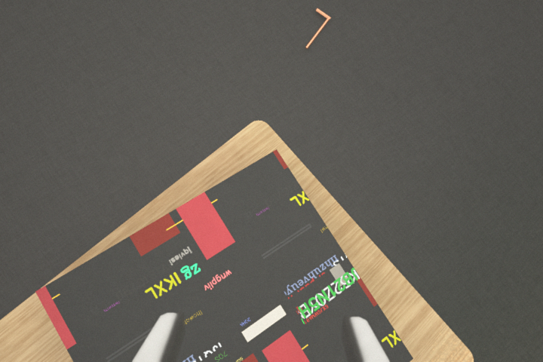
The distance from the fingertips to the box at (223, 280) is 20.3 cm.
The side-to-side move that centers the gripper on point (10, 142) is 23.1 cm left.
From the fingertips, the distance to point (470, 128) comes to 39.5 cm.
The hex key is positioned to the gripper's right.
